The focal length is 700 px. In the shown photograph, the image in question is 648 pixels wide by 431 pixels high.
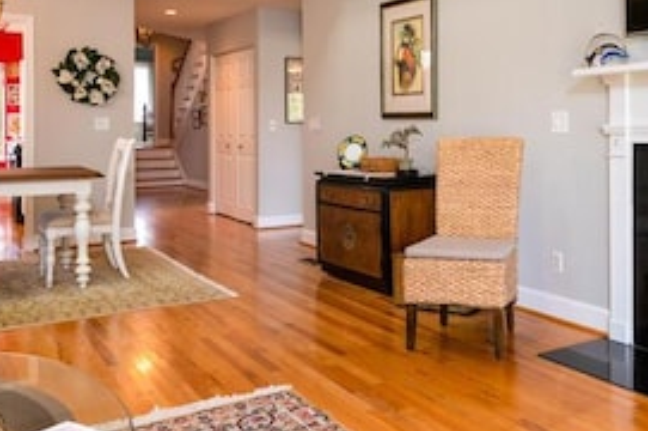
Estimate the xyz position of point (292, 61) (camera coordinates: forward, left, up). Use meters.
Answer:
(7.85, 0.31, 1.74)

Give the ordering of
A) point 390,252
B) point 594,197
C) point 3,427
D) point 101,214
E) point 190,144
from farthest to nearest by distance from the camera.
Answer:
point 190,144 → point 101,214 → point 390,252 → point 594,197 → point 3,427

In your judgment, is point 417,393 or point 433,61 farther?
point 433,61

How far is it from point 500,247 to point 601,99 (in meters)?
0.95

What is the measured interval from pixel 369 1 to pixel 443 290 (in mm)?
2965

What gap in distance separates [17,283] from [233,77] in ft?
12.8

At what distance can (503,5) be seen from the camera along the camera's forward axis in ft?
13.3

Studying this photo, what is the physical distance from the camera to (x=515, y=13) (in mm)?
3979

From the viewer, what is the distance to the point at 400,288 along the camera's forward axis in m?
4.41

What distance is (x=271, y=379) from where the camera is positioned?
329cm

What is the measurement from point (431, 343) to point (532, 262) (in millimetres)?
871

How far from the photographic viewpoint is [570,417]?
2651 millimetres

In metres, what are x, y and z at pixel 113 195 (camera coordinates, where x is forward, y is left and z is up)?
(5.52, 1.48, 0.18)

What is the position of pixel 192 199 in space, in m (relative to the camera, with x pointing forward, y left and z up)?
(11.12, 1.87, 0.29)

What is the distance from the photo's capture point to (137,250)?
679 centimetres

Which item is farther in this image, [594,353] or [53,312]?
[53,312]

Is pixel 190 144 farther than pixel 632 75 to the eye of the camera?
Yes

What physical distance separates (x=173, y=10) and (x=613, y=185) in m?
6.23

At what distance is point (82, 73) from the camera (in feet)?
23.0

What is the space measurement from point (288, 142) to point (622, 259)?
16.5ft

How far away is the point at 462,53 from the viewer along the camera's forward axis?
4464 millimetres

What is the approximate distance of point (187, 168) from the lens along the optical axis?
13626 millimetres

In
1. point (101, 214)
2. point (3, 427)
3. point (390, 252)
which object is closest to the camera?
point (3, 427)
